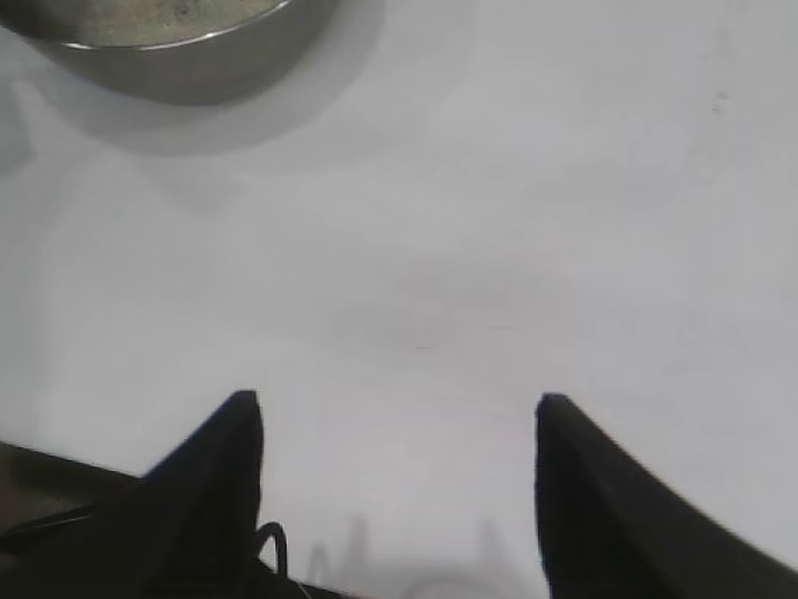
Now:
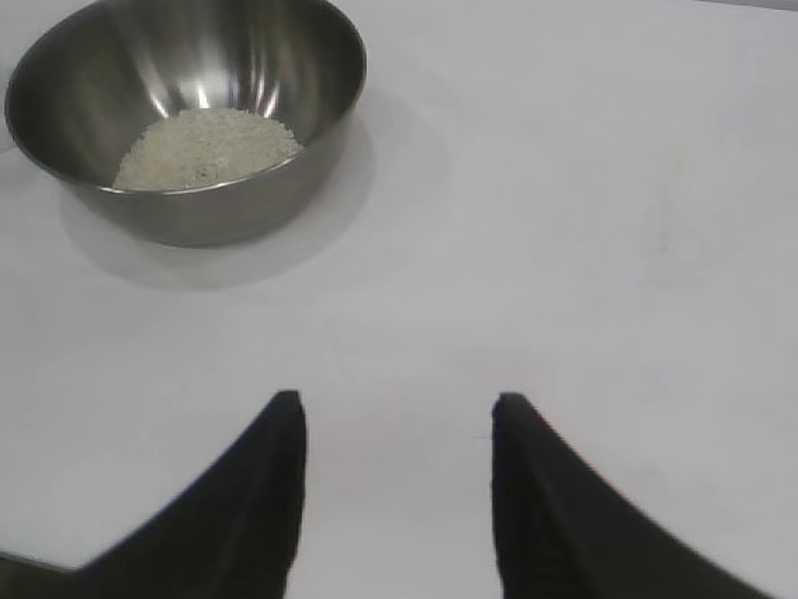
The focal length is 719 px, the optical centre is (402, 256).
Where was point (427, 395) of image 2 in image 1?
[447, 279]
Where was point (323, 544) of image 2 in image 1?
[338, 440]
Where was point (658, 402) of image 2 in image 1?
[702, 287]
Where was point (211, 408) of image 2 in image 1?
[211, 293]
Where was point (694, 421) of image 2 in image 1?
[741, 307]
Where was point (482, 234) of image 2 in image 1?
[511, 86]
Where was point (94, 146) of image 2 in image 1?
out of view
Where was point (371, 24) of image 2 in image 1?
out of view
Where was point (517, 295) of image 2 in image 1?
[549, 162]
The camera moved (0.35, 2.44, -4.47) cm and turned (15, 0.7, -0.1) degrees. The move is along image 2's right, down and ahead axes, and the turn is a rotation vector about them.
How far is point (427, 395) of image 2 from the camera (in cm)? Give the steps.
Same point in image 1: (447, 279)
Lens distortion: small
Corrected for the turn = (447, 279) rotated by (-15, -0.7, 0.1) degrees = (440, 474)
Shift in y = 474 - 395 = 79 px
Pixels from centre = 474 - 256 = 218 px
Depth = (focal length × move down - pixels from centre × move ahead) / shift = (719 × 2.44 - 218 × (-4.47)) / 79 = (1754.36 - (-974.46)) / 79 = 2728.82 / 79 = 34.5 cm
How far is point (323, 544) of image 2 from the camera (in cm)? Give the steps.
Same point in image 1: (338, 440)
Lens distortion: small
Corrected for the turn = (338, 440) rotated by (-15, -0.7, 0.1) degrees = (321, 661)
Shift in y = 661 - 544 = 117 px
Pixels from centre = 661 - 256 = 405 px
Depth = (focal length × move down - pixels from centre × move ahead) / shift = (719 × 2.44 - 405 × (-4.47)) / 117 = (1754.36 - (-1810.35)) / 117 = 3564.71 / 117 = 30.5 cm
